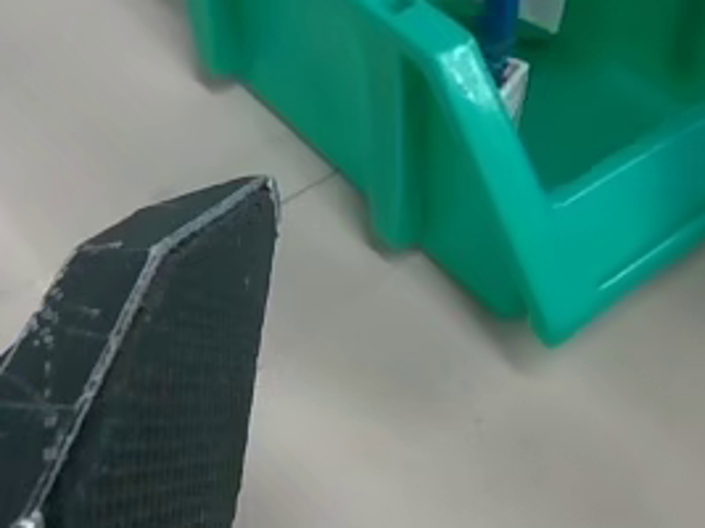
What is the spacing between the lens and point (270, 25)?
0.277 meters

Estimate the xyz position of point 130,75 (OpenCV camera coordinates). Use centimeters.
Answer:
(-6.8, -5.9, 32.9)

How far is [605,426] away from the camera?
223 mm

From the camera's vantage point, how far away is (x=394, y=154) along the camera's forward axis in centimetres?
23.5

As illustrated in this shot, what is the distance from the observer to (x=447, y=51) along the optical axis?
199mm

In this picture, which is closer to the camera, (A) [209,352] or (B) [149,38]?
(A) [209,352]

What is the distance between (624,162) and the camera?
220 millimetres

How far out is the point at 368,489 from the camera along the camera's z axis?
0.710 feet

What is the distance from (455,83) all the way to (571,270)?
0.048m

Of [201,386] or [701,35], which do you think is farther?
[701,35]

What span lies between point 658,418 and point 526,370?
0.101 ft

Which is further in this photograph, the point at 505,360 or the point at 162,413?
the point at 505,360

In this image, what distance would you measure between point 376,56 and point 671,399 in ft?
0.324

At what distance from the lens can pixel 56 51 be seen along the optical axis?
1.123ft

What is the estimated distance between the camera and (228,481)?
91 mm

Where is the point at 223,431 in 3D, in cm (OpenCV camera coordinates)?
(-1.0, 1.3, 8.9)

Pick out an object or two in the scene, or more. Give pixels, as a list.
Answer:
- bin [545, 75]

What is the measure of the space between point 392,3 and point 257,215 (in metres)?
0.125
